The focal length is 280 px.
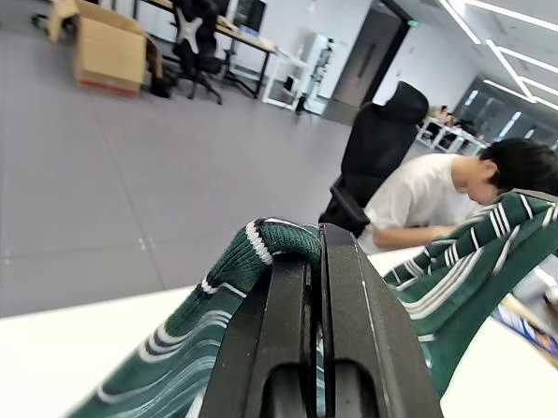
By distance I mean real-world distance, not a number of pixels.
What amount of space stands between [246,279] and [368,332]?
0.037 meters

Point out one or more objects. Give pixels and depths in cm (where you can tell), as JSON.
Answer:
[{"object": "cardboard box", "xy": [107, 50]}, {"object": "seated person", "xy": [443, 194], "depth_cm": 94.7}]

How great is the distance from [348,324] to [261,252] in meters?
0.030

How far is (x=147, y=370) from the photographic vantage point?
0.099 meters

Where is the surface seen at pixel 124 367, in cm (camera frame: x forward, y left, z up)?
(10.7, 5.9, -6.0)

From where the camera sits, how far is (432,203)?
958 millimetres

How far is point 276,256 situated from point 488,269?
12.3 cm

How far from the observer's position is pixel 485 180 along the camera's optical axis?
2.834ft

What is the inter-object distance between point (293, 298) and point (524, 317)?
3.323 feet

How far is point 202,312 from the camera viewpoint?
0.282ft

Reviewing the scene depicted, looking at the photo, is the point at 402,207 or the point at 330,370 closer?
the point at 330,370

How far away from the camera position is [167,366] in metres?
0.097

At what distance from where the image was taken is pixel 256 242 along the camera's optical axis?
0.075 metres

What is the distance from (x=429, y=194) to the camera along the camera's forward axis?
0.954 meters

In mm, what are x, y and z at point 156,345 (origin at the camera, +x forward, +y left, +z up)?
(95, 41, -46)

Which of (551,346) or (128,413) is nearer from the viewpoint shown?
(128,413)

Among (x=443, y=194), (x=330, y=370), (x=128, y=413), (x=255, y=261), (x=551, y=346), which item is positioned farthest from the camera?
(x=443, y=194)

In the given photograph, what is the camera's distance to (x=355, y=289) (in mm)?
63
